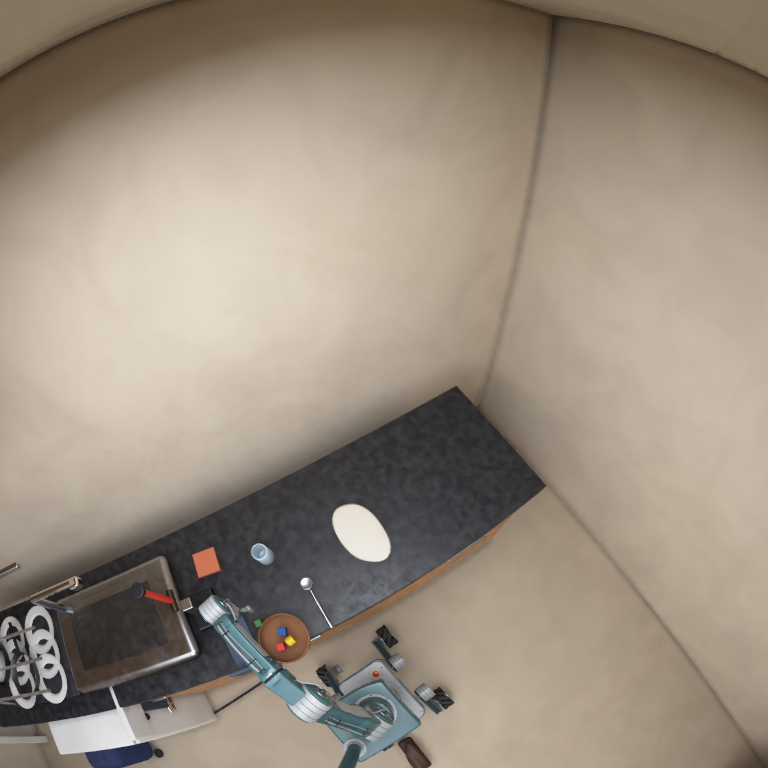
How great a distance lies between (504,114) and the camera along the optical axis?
112.4cm

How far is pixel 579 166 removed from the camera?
1200mm

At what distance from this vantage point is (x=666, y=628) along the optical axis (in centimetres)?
161.7

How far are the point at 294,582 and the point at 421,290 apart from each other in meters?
1.34

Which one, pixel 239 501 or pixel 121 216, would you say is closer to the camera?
pixel 121 216

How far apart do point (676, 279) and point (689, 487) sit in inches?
39.31

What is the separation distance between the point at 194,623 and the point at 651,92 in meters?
2.63

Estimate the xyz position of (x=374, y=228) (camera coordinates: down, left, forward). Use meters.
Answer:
(-0.555, 0.034, 1.241)

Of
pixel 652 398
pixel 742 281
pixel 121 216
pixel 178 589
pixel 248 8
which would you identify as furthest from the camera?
pixel 652 398

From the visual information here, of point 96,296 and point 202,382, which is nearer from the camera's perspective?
point 96,296

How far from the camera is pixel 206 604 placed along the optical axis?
2.587ft

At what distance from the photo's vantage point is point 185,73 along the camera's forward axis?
1.889ft

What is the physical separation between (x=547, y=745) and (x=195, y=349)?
2.80m

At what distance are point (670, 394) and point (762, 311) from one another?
593mm

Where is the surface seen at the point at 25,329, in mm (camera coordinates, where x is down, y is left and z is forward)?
(-162, 1067, 722)

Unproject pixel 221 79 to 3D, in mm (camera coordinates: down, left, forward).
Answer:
(-759, 405, 637)

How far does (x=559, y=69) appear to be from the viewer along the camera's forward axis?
985 millimetres

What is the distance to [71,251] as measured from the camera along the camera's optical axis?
70.1 cm

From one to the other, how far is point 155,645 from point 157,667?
9.6 centimetres

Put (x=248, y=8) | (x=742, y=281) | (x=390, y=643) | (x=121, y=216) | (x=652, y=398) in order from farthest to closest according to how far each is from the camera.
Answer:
(x=390, y=643) → (x=652, y=398) → (x=742, y=281) → (x=121, y=216) → (x=248, y=8)

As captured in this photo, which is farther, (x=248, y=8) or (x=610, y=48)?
(x=610, y=48)

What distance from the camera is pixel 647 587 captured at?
174.4 centimetres

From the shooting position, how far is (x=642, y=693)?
53.82 inches
